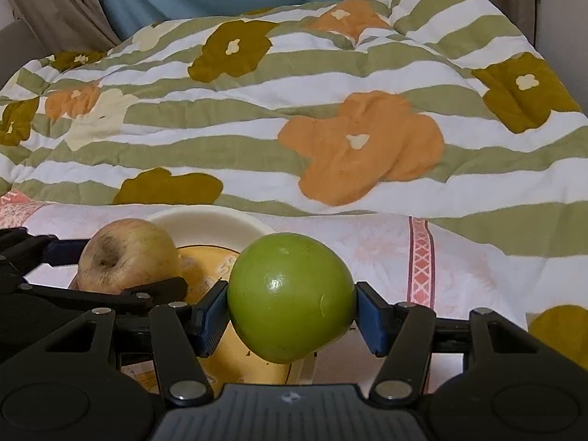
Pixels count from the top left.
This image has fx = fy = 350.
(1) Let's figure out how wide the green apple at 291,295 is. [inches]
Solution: My estimate is 1.9 in.
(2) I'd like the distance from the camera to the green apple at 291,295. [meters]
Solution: Looks like 0.115 m.
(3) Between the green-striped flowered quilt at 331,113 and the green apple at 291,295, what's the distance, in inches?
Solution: Around 22.0 in.
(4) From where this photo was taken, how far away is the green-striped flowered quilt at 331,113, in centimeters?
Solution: The depth is 62.9 cm.
